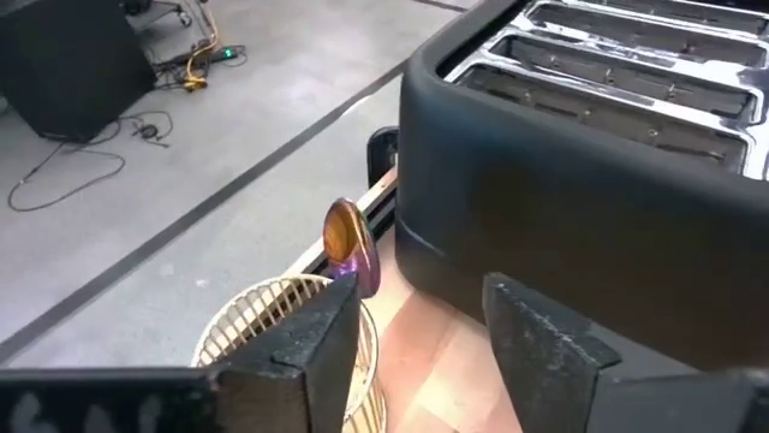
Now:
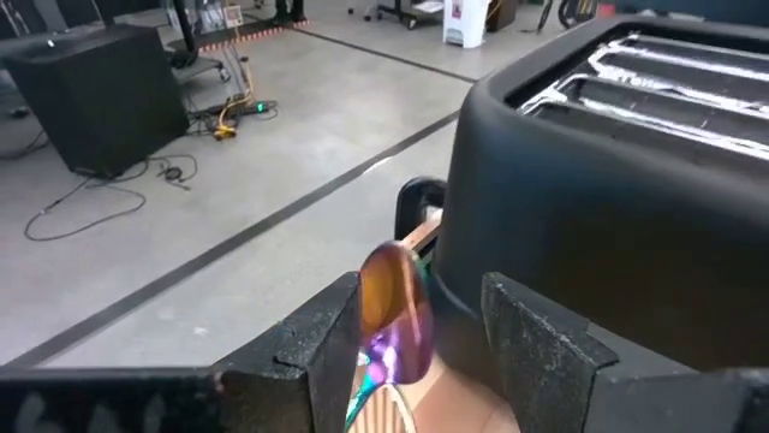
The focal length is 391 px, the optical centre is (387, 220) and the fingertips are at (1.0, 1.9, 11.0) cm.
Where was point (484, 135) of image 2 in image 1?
[420, 103]
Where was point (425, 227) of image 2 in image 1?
[390, 177]
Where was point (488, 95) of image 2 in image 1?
[422, 65]
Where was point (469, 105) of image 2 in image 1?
[407, 73]
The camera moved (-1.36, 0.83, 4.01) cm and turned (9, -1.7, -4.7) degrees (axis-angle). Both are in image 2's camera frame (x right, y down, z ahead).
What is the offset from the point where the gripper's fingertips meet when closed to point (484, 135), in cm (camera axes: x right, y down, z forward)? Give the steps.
Same point in image 1: (420, 103)
Lens distortion: small
With the camera's turn undone = (420, 103) rotated by (-9, 1.7, 4.7) degrees = (437, 171)
Parallax in x = 437 − 484 = -47 px
Pixels from centre = 437 − 387 = 50 px
Depth = (focal length × move right − pixels from centre × move ahead) / parallax = (391 × (-1.36) − 50 × 4.01) / (-47) = (-531.76 − 200.5) / (-47) = -732.26 / (-47) = 15.6 cm
Right of the camera = (x − centre x) × depth / focal length = (484 − 387) × 15.6 / 391 = 3.9 cm
Down from the camera = (y − centre y) × depth / focal length = (135 − 220) × 15.6 / 391 = -3.4 cm
Offset = (right, down, depth) − fingertips = (3.9, -3.4, 15.6) − (1.0, 1.9, 11.0) = (2.9, -5.3, 4.6) cm
Between the fingers? no
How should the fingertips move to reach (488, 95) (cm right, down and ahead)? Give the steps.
Same point in image 1: (422, 65)
Lens distortion: small
With the camera's turn undone = (422, 65) rotated by (-9, 1.7, 4.7) degrees = (441, 136)
Parallax in x = 441 − 488 = -47 px
Pixels from centre = 441 − 387 = 54 px
Depth = (focal length × move right − pixels from centre × move ahead) / parallax = (391 × (-1.36) − 54 × 4.01) / (-47) = (-531.76 − 216.54) / (-47) = -748.3 / (-47) = 15.9 cm
Right of the camera = (x − centre x) × depth / focal length = (488 − 387) × 15.9 / 391 = 4.1 cm
Down from the camera = (y − centre y) × depth / focal length = (95 − 220) × 15.9 / 391 = -5.1 cm
Offset = (right, down, depth) − fingertips = (4.1, -5.1, 15.9) − (1.0, 1.9, 11.0) = (3.1, -7.0, 4.9) cm
Between the fingers? no
